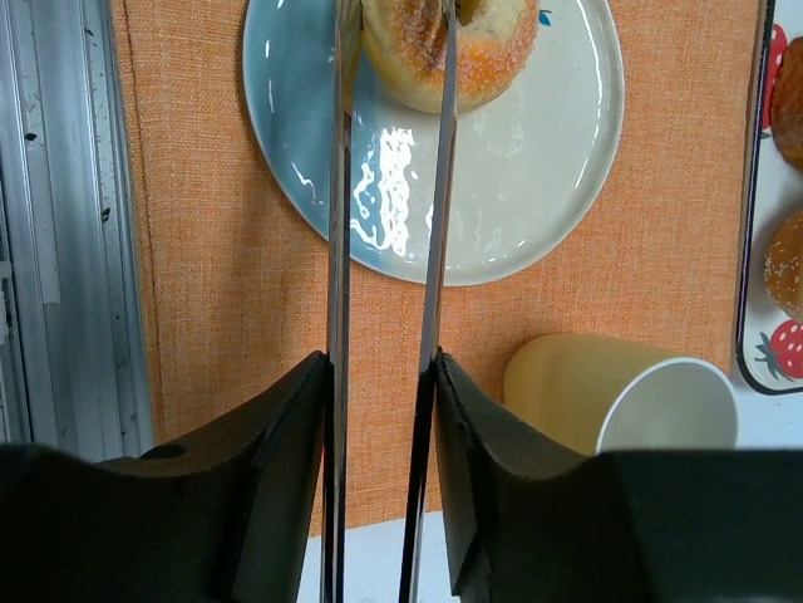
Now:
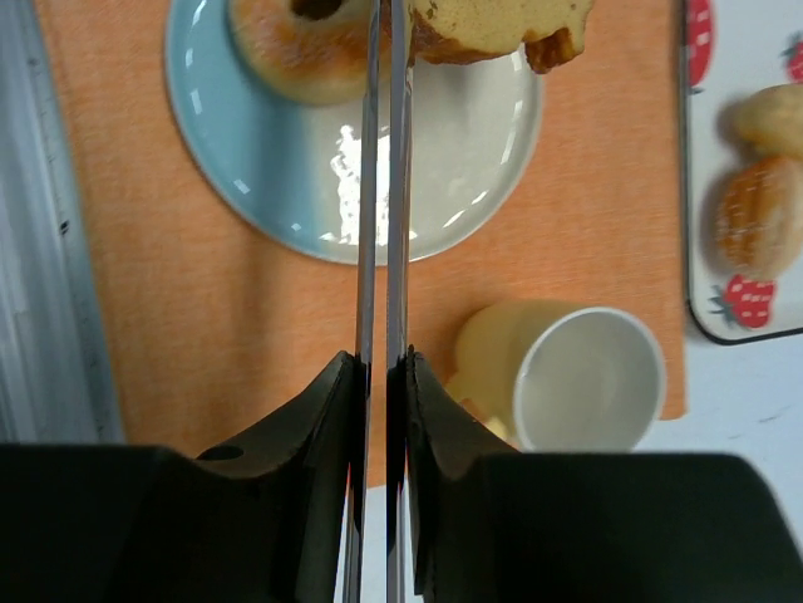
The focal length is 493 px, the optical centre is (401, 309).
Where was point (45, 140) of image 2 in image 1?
[95, 118]
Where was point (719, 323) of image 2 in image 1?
[764, 371]
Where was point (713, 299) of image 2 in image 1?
[759, 346]
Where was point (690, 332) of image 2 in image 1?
[736, 378]
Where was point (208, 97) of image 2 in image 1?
[282, 90]
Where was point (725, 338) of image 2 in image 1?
[768, 387]
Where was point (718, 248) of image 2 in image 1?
[766, 289]
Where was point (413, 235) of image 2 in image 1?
[478, 256]
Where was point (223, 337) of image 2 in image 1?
[271, 348]
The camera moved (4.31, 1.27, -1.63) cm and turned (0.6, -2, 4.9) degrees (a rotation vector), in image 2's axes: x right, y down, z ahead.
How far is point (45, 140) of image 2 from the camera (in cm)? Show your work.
Same point in image 1: (95, 118)
Lens distortion: small
Corrected for the turn = (95, 118) rotated by (-0.6, 2, -4.9) degrees = (105, 153)
Shift in x = 105 - 45 = 60 px
Pixels from centre = 105 - 401 = -296 px
Depth = (focal length * move right - pixels from centre * move ahead) / shift = (493 * 4.31 - (-296) * (-1.63)) / 60 = (2124.83 - 482.48) / 60 = 1642.35 / 60 = 27.4 cm
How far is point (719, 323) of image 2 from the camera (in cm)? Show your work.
Same point in image 1: (764, 371)
Lens distortion: small
Corrected for the turn = (764, 371) rotated by (-0.6, 2, -4.9) degrees = (796, 345)
Shift in x = 796 - 719 = 77 px
Pixels from centre = 796 - 401 = 395 px
Depth = (focal length * move right - pixels from centre * move ahead) / shift = (493 * 4.31 - 395 * (-1.63)) / 77 = (2124.83 - (-643.85)) / 77 = 2768.68 / 77 = 36.0 cm
